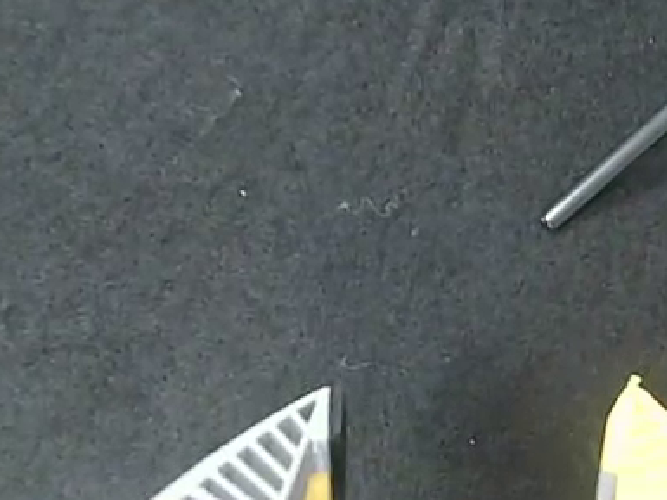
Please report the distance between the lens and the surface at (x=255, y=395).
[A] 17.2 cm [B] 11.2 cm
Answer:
A
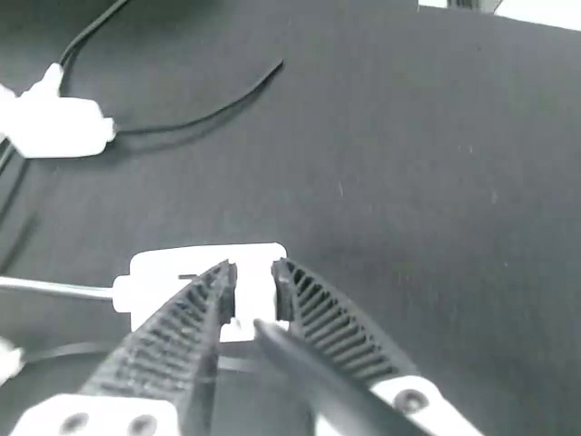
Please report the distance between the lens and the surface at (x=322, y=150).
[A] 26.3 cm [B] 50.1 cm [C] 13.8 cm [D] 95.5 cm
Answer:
A
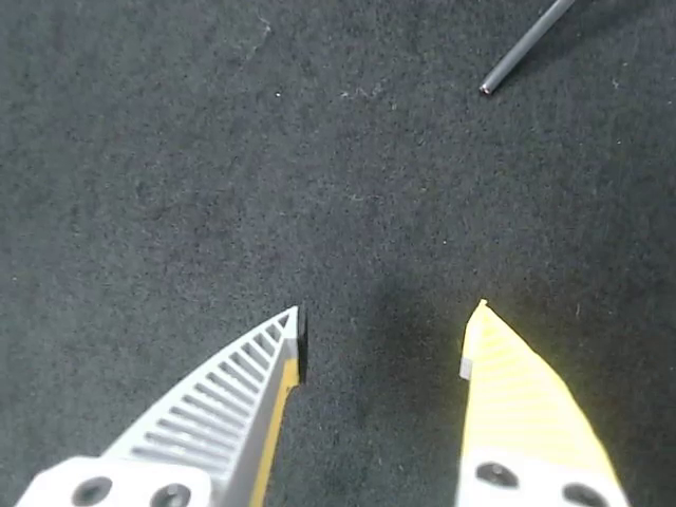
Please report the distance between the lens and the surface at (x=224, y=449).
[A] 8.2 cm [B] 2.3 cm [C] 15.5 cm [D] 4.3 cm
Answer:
A
